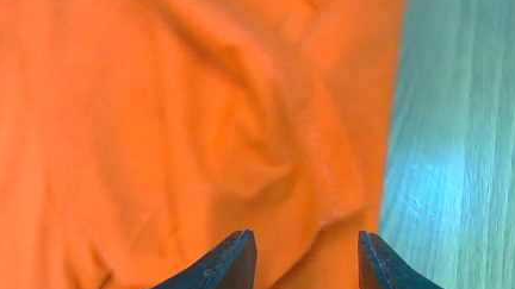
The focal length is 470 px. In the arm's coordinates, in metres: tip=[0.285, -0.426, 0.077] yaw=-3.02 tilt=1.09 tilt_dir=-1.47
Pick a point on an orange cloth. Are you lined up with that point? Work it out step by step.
Orange cloth: at (155, 94)
Going straight down, the gripper lands at: (306, 249)
Error right in the picture ~ -0.066 m
Error up in the picture ~ 0.068 m
Picture right, in the arm's axes = (cos(yaw), sin(yaw)) = (cos(-3.02), sin(-3.02)) = (-0.993, -0.121)
Picture up, in the arm's axes = (-sin(yaw), cos(yaw)) = (0.121, -0.993)
Move = error right * picture right + error up * picture up = -0.066 * (-0.993, -0.121) + 0.068 * (0.121, -0.993) = (0.074, -0.060) m
New position = tip + move = (0.285, -0.426) + (0.074, -0.060) = (0.359, -0.486) m
Length of the move = sqrt(0.074**2 + (-0.060)**2) = 0.095 m
Lined up (within 0.02 m)? 0.095 >= 0.02, so no
